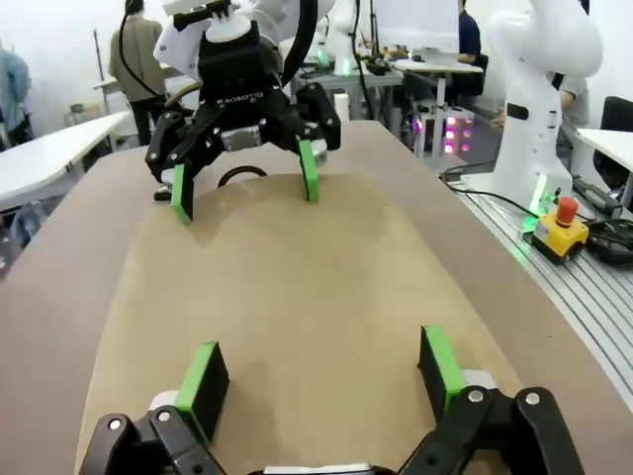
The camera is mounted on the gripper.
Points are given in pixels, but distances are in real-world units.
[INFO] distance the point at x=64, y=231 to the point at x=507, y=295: 0.540 metres
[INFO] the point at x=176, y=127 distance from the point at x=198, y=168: 0.049 metres
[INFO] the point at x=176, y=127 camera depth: 0.287 metres
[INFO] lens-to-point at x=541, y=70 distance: 0.490 metres
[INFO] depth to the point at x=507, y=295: 0.288 metres
